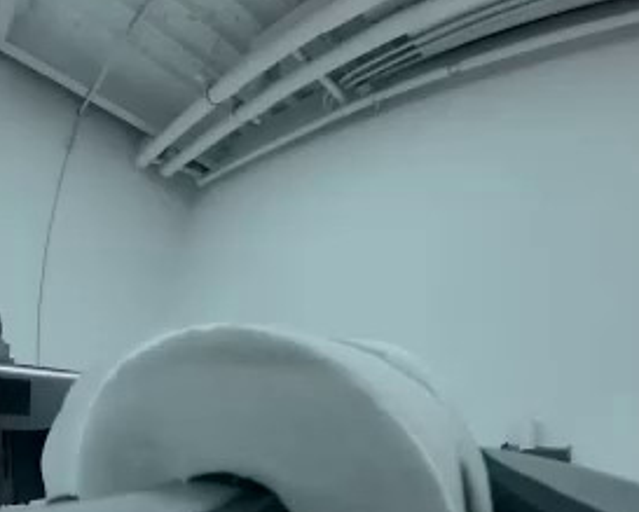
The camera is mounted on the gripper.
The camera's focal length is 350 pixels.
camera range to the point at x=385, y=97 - 1.56m
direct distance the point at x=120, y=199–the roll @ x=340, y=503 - 2.70m
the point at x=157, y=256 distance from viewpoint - 2.46m
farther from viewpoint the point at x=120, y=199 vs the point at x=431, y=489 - the point at x=120, y=199
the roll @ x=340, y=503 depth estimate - 0.07m
